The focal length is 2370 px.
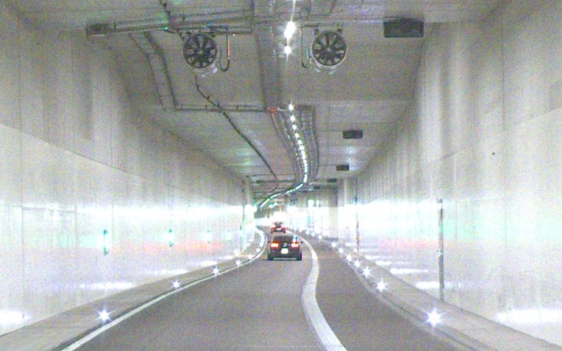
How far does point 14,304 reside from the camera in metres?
32.4

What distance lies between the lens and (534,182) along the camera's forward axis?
117ft

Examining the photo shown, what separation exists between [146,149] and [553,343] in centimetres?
2907

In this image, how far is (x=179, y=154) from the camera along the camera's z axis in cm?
7423

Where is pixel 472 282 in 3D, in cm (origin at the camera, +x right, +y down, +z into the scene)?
(389, 215, 4824)

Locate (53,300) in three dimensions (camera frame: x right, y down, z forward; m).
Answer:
(-3.69, 2.01, 38.43)

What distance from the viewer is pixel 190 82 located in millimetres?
60894

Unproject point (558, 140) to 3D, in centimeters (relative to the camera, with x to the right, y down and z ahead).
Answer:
(377, -47, 3228)

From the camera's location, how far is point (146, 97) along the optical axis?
60788 millimetres

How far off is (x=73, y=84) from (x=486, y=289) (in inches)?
348

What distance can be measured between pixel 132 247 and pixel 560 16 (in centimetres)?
2355

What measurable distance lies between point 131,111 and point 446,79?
7482mm

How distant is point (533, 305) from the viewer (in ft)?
119

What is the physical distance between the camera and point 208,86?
61641mm

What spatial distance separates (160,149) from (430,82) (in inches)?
318

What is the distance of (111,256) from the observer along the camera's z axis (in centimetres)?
4992

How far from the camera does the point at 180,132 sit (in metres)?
76.1
